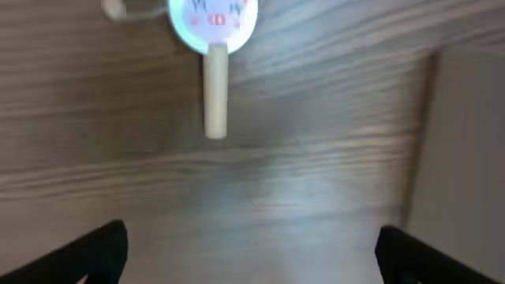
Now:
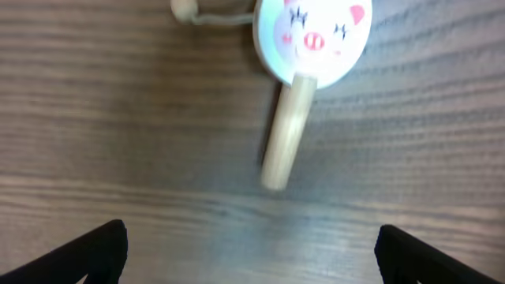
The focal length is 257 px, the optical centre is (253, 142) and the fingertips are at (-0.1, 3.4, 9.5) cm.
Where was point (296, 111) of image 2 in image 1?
[217, 74]
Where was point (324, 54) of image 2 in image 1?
[227, 26]
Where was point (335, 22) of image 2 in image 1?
[229, 2]
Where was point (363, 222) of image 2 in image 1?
[296, 155]
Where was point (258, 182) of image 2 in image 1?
[204, 136]
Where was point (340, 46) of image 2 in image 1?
[238, 19]
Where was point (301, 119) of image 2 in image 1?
[223, 79]
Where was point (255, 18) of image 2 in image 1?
[167, 8]
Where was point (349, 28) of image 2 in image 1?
[241, 6]
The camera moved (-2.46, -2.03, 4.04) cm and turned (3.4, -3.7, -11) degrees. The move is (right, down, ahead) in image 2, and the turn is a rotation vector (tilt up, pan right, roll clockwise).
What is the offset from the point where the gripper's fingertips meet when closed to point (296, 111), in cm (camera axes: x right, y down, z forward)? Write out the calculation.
Match in image 1: (217, 74)
Lens distortion: small
Corrected for the turn = (217, 74) rotated by (-3.4, 3.7, 11) degrees = (246, 86)
Disparity in x = 246 − 296 = -50 px
Pixels from centre = 246 − 253 = -7 px
Depth = (focal length × move right − pixels from centre × move ahead) ÷ disparity = (257 × (-2.46) − (-7) × 4.04) ÷ (-50) = (-632.22 − (-28.28)) ÷ (-50) = -603.94 ÷ (-50) = 12.1 cm
Right of the camera = (x − centre x) × depth ÷ focal length = (296 − 253) × 12.1 ÷ 257 = 2.0 cm
Down from the camera = (y − centre y) × depth ÷ focal length = (111 − 142) × 12.1 ÷ 257 = -1.5 cm
From the fingertips = (right, down, depth) − fingertips = (2.0, -1.5, 12.1) − (-0.1, 3.4, 9.5) = (2.1, -4.9, 2.6) cm
Between the fingers? no
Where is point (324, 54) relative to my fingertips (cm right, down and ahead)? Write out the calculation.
Match in image 1: (227, 26)
Lens distortion: small
Corrected for the turn = (227, 26) rotated by (-3.4, 3.7, 11) degrees = (265, 43)
Disparity in x = 265 − 324 = -59 px
Pixels from centre = 265 − 253 = 12 px
Depth = (focal length × move right − pixels from centre × move ahead) ÷ disparity = (257 × (-2.46) − 12 × 4.04) ÷ (-59) = (-632.22 − 48.48) ÷ (-59) = -680.7 ÷ (-59) = 11.5 cm
Right of the camera = (x − centre x) × depth ÷ focal length = (324 − 253) × 11.5 ÷ 257 = 3.2 cm
Down from the camera = (y − centre y) × depth ÷ focal length = (54 − 142) × 11.5 ÷ 257 = -3.9 cm
From the fingertips = (right, down, depth) − fingertips = (3.2, -3.9, 11.5) − (-0.1, 3.4, 9.5) = (3.3, -7.3, 2.0) cm
Between the fingers? no
